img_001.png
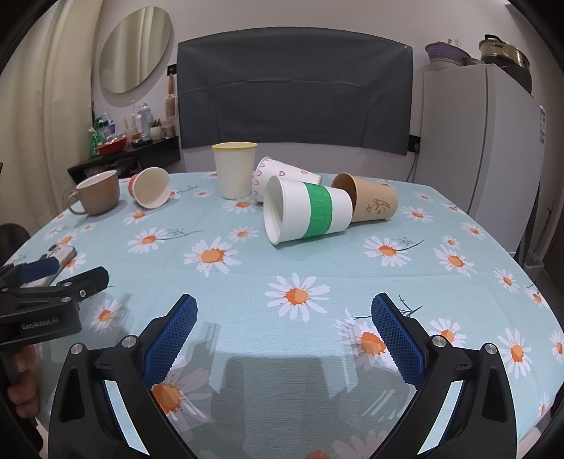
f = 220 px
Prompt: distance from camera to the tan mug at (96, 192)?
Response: 29.0 cm

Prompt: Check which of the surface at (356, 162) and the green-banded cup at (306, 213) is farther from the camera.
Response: the surface at (356, 162)

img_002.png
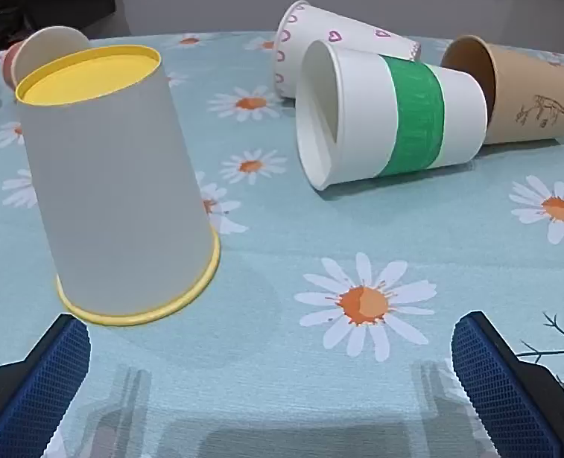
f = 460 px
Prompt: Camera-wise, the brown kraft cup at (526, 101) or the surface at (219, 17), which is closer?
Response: the brown kraft cup at (526, 101)

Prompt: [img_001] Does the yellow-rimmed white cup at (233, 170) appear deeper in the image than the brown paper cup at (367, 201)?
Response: yes

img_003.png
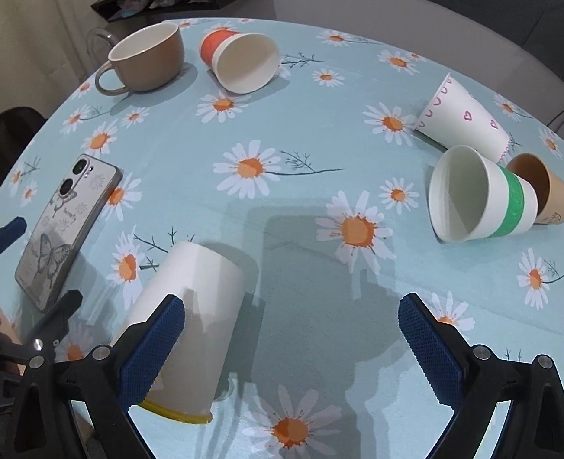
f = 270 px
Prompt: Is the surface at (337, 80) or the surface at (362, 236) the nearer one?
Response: the surface at (362, 236)

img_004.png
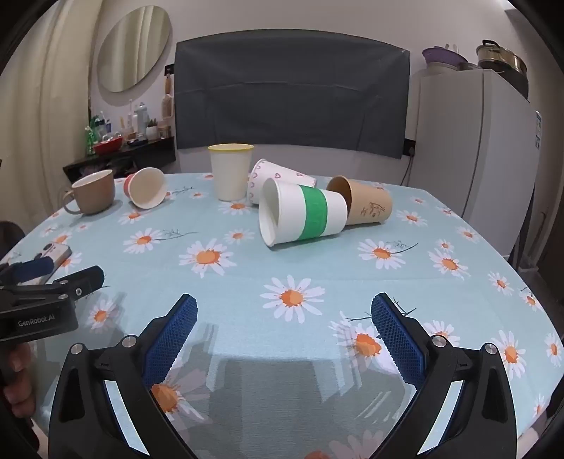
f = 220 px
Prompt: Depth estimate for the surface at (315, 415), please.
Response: 9.4 cm

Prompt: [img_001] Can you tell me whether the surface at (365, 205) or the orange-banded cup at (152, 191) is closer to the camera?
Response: the surface at (365, 205)

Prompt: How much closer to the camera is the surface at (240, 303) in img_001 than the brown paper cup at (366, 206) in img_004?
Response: 9.5 cm

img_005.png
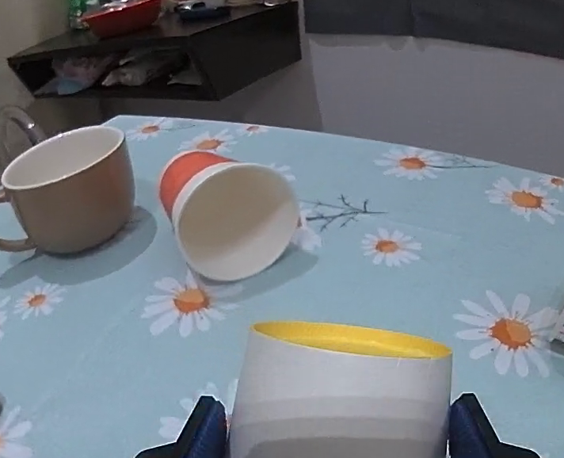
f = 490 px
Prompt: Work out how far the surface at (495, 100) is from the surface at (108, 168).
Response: 77.2 cm

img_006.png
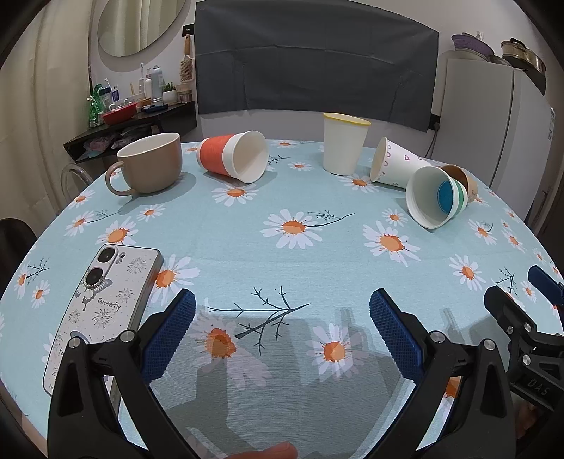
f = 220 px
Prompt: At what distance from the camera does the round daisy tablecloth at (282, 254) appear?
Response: 19.1 cm

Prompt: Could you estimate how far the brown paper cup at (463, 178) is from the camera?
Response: 23.6 cm

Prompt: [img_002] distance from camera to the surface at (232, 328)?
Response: 17.0 cm

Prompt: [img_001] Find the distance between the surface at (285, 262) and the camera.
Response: 21.9 cm

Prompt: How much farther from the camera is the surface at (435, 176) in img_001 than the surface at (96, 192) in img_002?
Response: 63.3 cm

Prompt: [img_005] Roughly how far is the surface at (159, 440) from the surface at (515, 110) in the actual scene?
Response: 86.9 cm

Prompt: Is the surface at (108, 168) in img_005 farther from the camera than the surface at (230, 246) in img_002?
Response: yes

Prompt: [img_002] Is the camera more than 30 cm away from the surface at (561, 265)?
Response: no

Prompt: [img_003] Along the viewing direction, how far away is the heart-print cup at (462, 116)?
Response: 18.2 cm

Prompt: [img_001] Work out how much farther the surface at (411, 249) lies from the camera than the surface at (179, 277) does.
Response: 4.5 cm

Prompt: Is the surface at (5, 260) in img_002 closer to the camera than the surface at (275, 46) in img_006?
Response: yes

